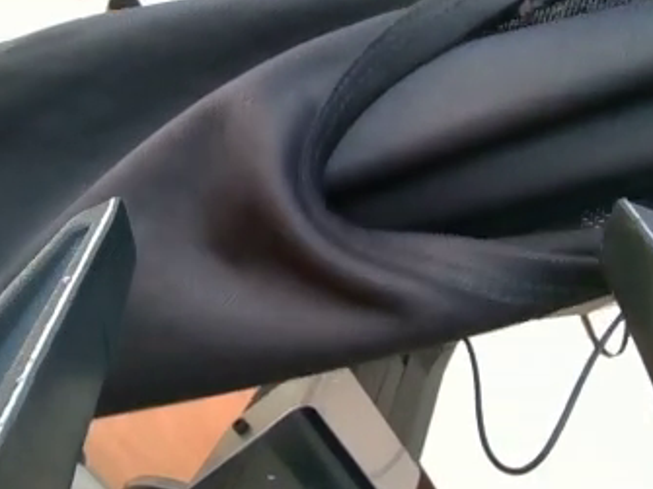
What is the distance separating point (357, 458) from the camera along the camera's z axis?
17.56 inches

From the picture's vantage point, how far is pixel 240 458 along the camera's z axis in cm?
41.3

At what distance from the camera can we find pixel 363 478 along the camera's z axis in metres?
0.45

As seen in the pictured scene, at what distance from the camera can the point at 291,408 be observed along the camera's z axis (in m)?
0.42

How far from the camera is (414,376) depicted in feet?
1.76

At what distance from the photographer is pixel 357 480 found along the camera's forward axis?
0.45 metres

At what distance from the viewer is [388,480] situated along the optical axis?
46.8 centimetres

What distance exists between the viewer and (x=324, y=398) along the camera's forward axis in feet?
1.44

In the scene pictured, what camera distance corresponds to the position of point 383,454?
470 mm
